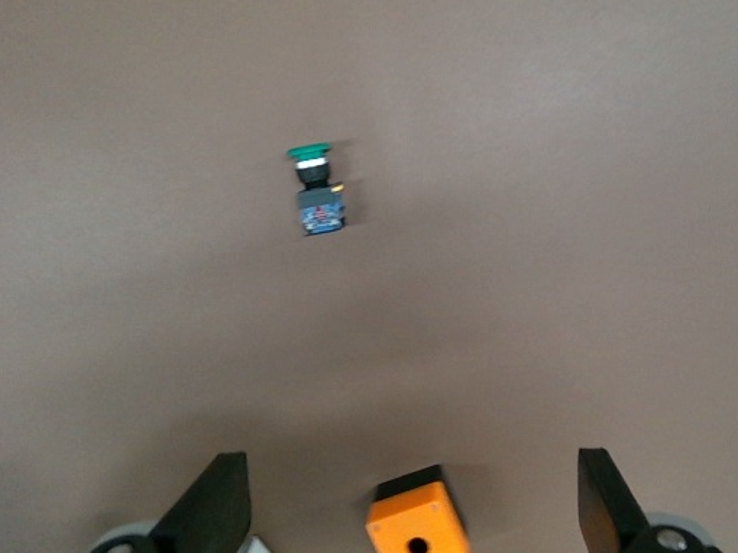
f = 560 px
(1) vertical offset of the orange cube near (416, 532) from the tool axis in the gripper frame?
Solution: 234 mm down relative to the gripper axis.
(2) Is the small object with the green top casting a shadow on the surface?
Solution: Yes, it casts a faint shadow.
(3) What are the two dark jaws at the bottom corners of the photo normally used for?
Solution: Grasping and holding objects
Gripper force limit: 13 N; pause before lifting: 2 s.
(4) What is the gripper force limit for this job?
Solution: 13 N
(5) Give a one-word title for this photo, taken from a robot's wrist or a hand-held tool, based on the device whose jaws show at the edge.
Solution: Gripper
